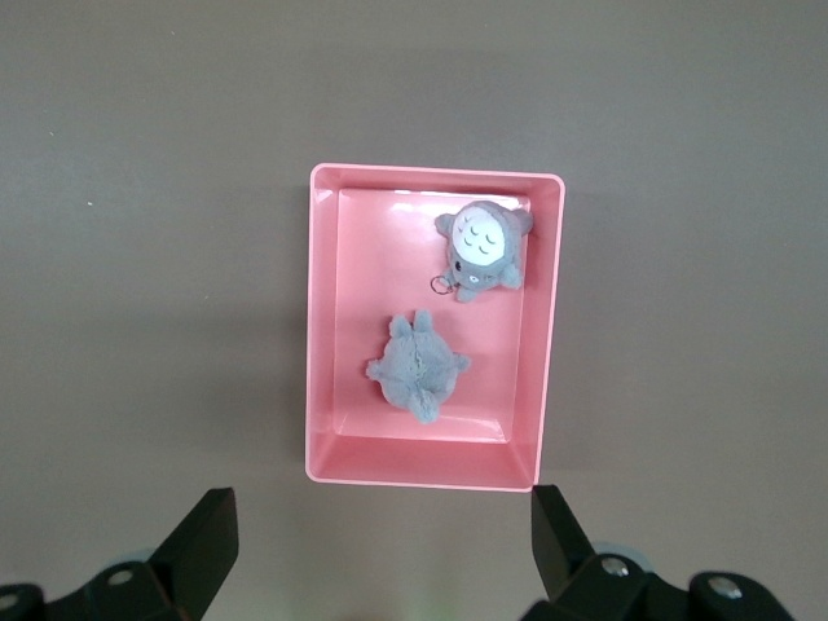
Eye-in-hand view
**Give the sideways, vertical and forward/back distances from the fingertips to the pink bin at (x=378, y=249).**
30 mm to the left, 84 mm up and 428 mm forward in the gripper frame.

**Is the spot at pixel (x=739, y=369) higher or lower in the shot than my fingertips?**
The spot at pixel (x=739, y=369) is higher in the shot.

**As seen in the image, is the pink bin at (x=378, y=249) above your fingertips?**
Yes.

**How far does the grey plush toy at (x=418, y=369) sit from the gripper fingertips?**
Something like 366 mm.

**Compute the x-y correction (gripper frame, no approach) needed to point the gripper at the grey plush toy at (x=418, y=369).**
The in-plane displacement from the gripper axis to the grey plush toy at (x=418, y=369) amounts to 16 mm to the right and 43 mm down.

